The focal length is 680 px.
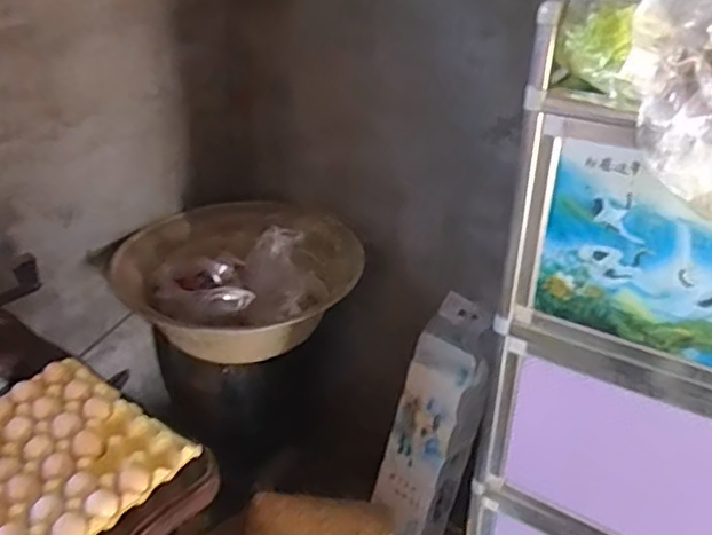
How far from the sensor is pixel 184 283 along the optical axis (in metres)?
1.64

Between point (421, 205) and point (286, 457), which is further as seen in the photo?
point (286, 457)

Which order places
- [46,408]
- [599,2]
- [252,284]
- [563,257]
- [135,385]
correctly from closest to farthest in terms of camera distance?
[599,2] → [563,257] → [46,408] → [252,284] → [135,385]

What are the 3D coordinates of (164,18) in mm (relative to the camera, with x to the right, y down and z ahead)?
(-461, -596, 1587)

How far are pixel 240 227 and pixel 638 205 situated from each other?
1230mm

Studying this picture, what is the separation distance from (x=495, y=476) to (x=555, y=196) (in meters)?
0.45

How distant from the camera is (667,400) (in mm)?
857

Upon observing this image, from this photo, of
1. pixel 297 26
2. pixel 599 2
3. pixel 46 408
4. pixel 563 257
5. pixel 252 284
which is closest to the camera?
pixel 599 2

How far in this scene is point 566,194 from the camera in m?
0.79

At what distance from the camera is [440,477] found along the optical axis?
5.467ft

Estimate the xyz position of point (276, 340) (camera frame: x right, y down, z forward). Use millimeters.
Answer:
(-183, 163, 1531)

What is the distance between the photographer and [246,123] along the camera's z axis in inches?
70.15

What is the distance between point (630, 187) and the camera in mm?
742

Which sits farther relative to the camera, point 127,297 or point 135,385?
point 135,385

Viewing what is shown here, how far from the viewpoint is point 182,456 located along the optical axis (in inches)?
37.73

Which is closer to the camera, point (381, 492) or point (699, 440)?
point (699, 440)

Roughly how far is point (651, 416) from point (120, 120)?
4.165ft

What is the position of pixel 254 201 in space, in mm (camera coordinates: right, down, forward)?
(-283, -186, 1856)

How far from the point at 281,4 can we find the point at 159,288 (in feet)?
2.48

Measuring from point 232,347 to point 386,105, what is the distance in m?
0.71

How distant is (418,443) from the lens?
168.7 cm

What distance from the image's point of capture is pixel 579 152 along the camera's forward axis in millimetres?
753

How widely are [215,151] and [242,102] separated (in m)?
0.15
